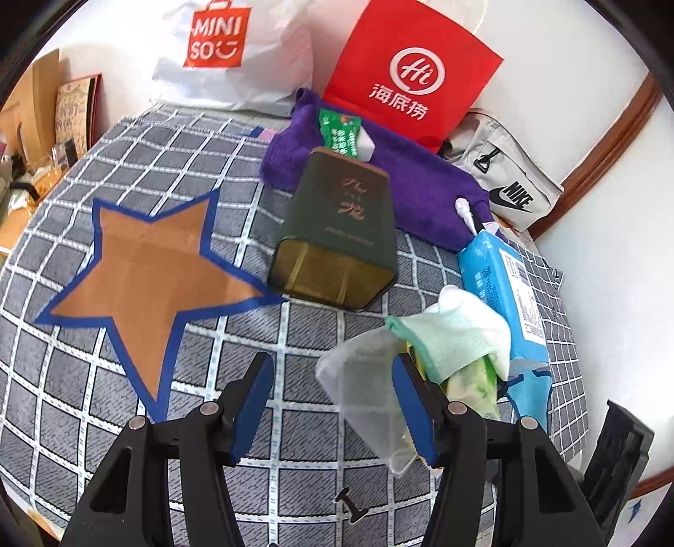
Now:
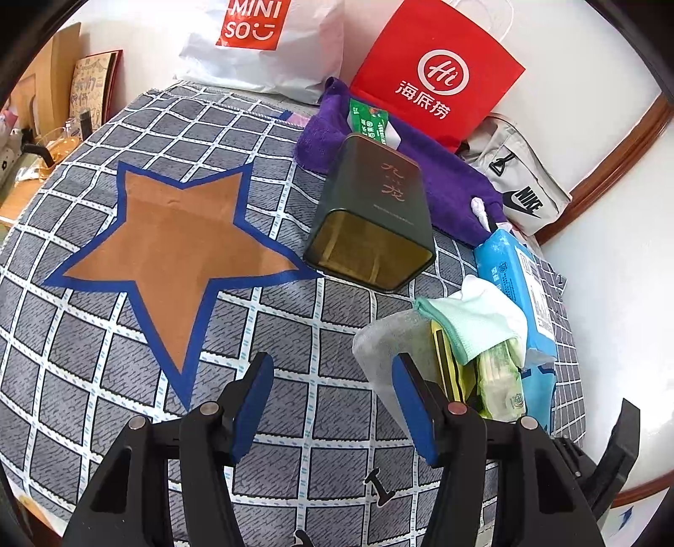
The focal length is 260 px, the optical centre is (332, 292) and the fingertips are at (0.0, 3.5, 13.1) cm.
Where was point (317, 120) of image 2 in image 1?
[280, 138]
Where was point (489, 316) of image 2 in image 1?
[465, 332]
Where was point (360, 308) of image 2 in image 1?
[326, 330]
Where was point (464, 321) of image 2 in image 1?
[437, 339]
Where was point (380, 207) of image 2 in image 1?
[334, 230]
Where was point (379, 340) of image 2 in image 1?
[345, 361]
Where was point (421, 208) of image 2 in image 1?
[385, 222]
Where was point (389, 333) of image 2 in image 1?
[357, 353]
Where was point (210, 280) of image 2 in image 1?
[178, 313]
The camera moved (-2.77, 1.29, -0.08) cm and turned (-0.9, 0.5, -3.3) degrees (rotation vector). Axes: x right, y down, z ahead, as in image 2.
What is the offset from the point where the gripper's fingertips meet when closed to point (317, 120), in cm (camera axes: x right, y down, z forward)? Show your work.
In image 1: (280, 138)
Lens distortion: too large to triangulate
Depth by eye ≈ 20.7 cm
Right of the camera ≈ -1.5 cm
Down from the camera ≈ -16.4 cm
Offset = (right, down, depth) − fingertips = (-1.5, -16.4, 20.7) − (0.0, 3.5, 13.1) = (-1.5, -19.9, 7.6) cm
If I closed now, would that point be between the fingertips? no
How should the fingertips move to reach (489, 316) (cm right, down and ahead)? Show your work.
In image 1: (465, 332)
Lens distortion: too large to triangulate
Depth by eye ≈ 17.3 cm
Right of the camera ≈ 12.0 cm
Down from the camera ≈ 1.9 cm
Offset = (right, down, depth) − fingertips = (12.0, 1.9, 17.3) − (0.0, 3.5, 13.1) = (12.0, -1.6, 4.2) cm
If I closed now, would that point be between the fingertips? no
